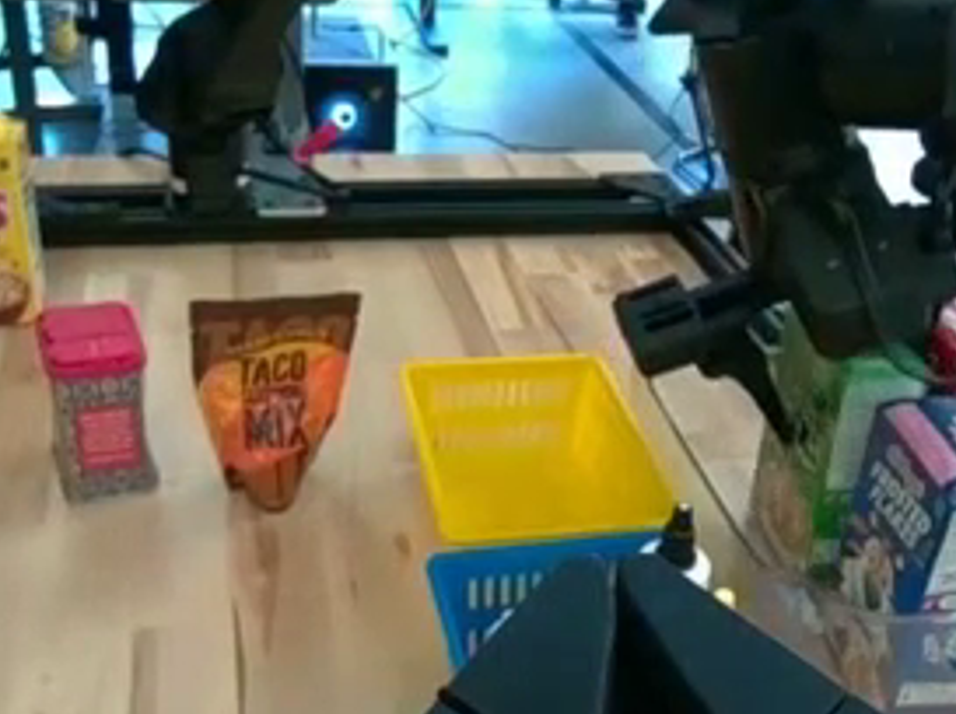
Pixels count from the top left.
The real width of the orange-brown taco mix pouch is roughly 6.8 centimetres.
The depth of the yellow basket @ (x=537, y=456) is 63.1 centimetres.
